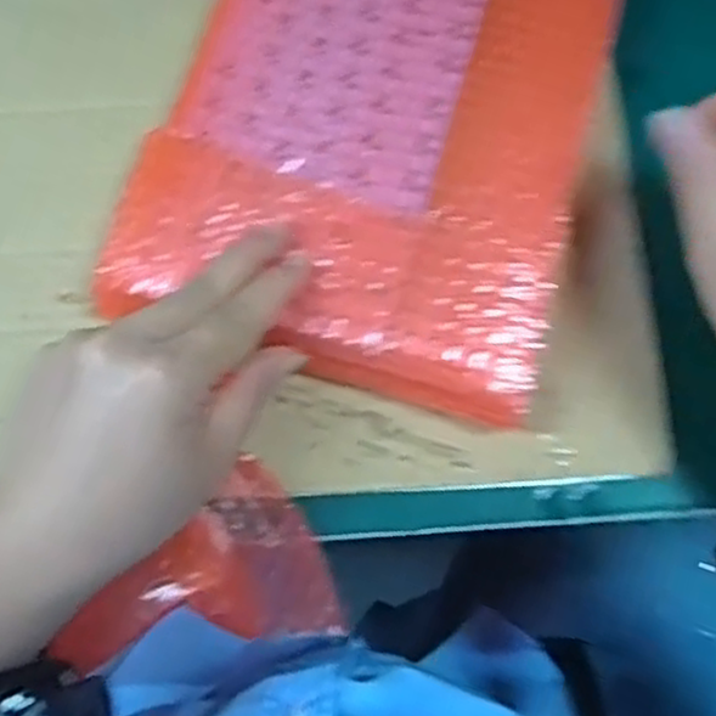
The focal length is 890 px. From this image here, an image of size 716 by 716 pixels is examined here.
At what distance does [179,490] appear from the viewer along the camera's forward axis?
34.2 centimetres

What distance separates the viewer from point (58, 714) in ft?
1.081

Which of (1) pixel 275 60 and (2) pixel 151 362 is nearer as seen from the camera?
(2) pixel 151 362

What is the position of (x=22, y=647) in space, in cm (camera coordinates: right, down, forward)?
(-12.1, 10.3, 33.8)

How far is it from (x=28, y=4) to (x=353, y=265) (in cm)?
27.3

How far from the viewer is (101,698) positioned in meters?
0.350

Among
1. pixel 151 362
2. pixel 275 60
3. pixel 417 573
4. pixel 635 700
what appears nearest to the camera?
pixel 151 362

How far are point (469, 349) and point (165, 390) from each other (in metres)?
0.124

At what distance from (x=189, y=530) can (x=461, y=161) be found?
7.68 inches

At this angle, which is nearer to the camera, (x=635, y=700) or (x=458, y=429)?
(x=458, y=429)

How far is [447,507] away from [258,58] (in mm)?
221

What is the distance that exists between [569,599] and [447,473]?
10.30 inches

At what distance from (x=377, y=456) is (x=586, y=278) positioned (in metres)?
0.123

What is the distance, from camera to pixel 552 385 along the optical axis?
391 mm

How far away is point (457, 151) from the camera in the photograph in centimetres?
39.1

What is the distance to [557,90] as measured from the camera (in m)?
0.399

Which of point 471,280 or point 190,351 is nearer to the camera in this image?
point 190,351

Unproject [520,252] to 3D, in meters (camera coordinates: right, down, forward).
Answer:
(0.070, -0.046, 0.375)

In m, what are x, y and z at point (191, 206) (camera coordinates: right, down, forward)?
(-0.074, -0.068, 0.392)

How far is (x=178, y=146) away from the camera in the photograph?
39.4 centimetres

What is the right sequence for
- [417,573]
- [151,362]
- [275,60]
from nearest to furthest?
[151,362] → [275,60] → [417,573]

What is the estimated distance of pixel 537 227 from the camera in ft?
1.241

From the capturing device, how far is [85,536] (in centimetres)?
32.6
